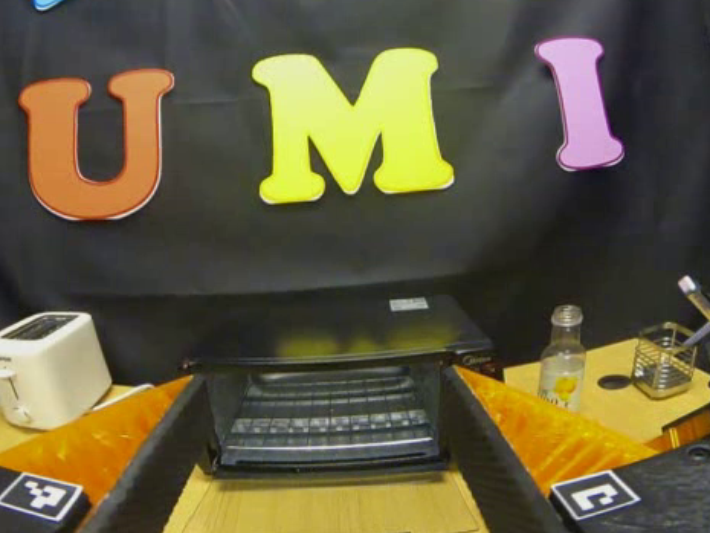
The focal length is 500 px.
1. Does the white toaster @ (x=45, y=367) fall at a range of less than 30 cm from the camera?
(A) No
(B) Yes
A
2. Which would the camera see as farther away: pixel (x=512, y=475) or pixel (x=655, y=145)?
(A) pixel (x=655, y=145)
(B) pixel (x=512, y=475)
A
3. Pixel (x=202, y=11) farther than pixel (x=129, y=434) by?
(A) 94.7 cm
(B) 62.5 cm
B
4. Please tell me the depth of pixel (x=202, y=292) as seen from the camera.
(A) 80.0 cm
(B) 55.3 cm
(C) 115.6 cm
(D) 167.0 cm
A
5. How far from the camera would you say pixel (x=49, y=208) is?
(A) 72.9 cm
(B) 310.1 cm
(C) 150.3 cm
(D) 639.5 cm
A
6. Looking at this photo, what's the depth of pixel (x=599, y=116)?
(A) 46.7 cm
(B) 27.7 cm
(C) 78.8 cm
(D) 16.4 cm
C
